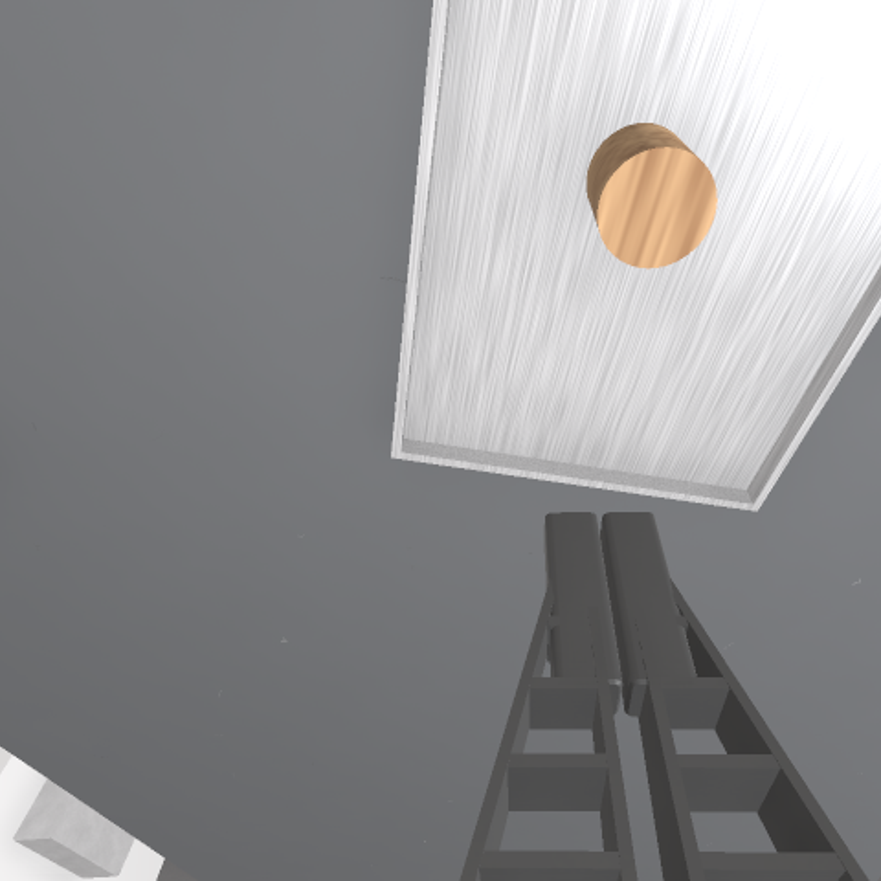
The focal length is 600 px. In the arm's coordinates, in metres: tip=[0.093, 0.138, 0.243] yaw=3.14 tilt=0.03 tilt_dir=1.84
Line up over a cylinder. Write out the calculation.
Cylinder: at (650, 195)
Where the gripper would land: (554, 253)
Gap right in the picture ≈ 0.027 m
Gap up in the picture ≈ 0.032 m
Picture right, in the arm's axes = (cos(yaw), sin(yaw)) = (cos(3.14), sin(3.14)) = (-1.000, 0.002)
Picture up, in the arm's axes = (-sin(yaw), cos(yaw)) = (-0.002, -1.000)
Move = gap right · picture right + gap up · picture up = 0.027 · (-1.000, 0.002) + 0.032 · (-0.002, -1.000) = (-0.027, -0.032) m
Target = tip + move = (0.093, 0.138) + (-0.027, -0.032) = (0.066, 0.106) m
Distance to move = √((-0.027)² + (-0.032)²) = 0.042 m
Lined up to begin with (within 0.02 m)? 0.042 ≥ 0.02, so no
